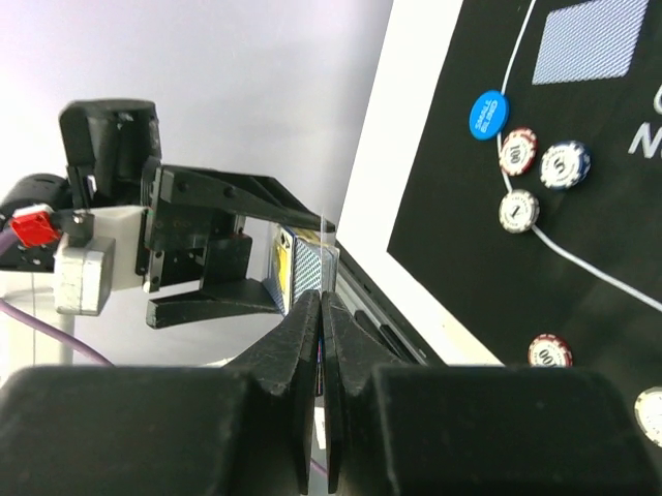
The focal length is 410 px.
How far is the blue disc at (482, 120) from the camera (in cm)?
41.8
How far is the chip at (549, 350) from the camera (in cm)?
35.9
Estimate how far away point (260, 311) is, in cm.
31.6
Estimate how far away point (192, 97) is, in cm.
62.3
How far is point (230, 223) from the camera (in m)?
0.338
